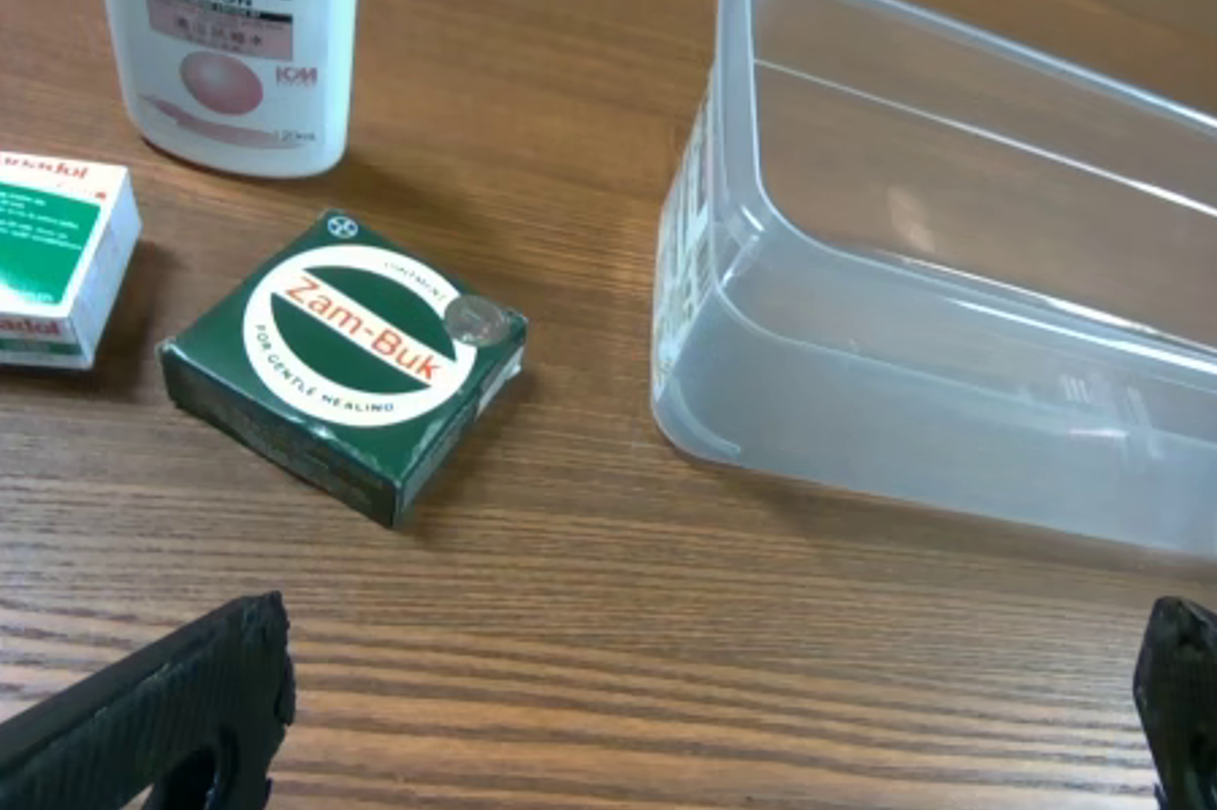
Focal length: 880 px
What does the dark green Zam-Buk box at [348, 364] measure across, in centimetres?
6.6 cm
Give me the range from the camera to the dark green Zam-Buk box at [348, 364]. Give it in centimetres.
21.6 cm
distance from camera to the container at [909, 196], in centimetres?
33.7 cm
